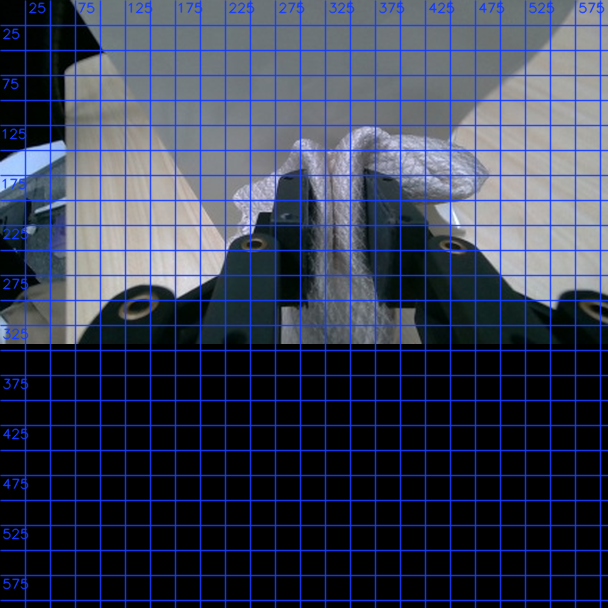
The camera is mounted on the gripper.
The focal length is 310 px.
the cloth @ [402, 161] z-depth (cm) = 10
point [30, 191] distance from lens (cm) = 120
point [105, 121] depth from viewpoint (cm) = 31
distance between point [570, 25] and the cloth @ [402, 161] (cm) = 36
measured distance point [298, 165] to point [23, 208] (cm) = 145
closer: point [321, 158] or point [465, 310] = point [465, 310]
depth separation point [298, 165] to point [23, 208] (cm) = 103
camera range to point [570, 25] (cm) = 32
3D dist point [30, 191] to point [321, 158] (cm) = 154
